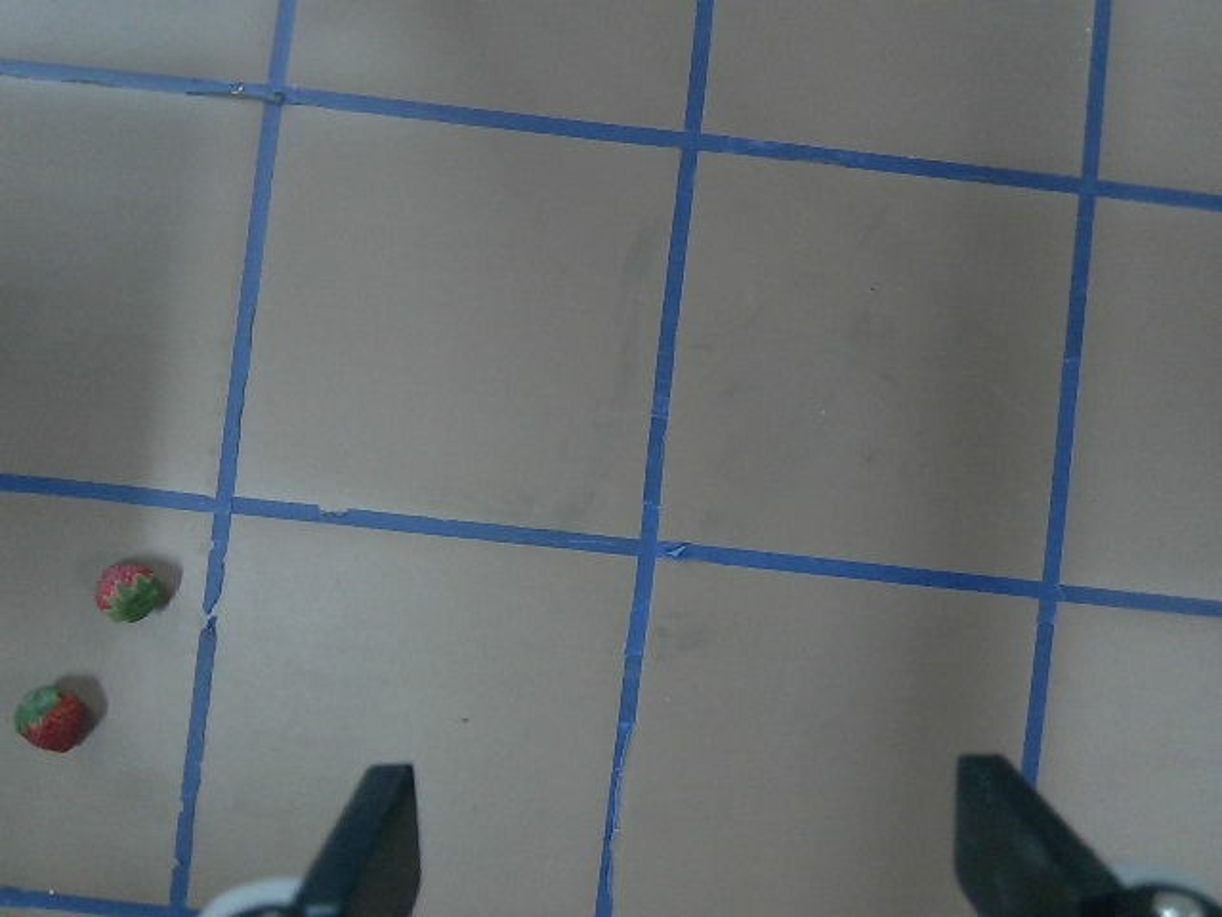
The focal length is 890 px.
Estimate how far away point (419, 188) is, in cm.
50.6
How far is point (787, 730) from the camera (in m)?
0.51
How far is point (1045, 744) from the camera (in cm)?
51.5
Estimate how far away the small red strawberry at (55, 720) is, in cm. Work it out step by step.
Actual size ≈ 3.6 cm
Edge pixels: (20, 703), (83, 734)
Size in the image = √((83 − 20)² + (734 − 703)²) = 70 px
Depth = focal length × actual size ÷ size in the image = 890 × 3.6 ÷ 70 = 45.8 cm
